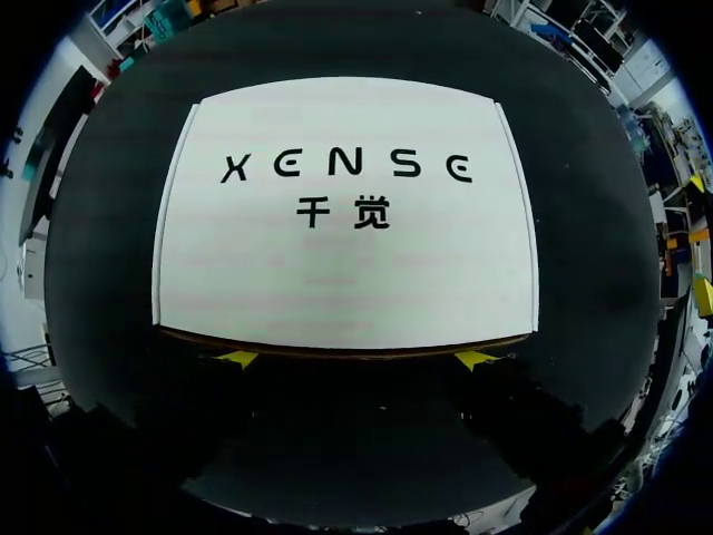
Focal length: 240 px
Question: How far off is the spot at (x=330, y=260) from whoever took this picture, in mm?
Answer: 80 mm

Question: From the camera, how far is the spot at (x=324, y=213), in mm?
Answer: 82 mm

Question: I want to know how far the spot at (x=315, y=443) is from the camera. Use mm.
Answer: 115 mm

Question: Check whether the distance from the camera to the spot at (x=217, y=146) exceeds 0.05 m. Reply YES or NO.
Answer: YES

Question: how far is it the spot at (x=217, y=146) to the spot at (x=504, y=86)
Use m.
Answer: 0.256 m

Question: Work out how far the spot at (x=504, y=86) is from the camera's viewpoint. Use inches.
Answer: 6.0 in

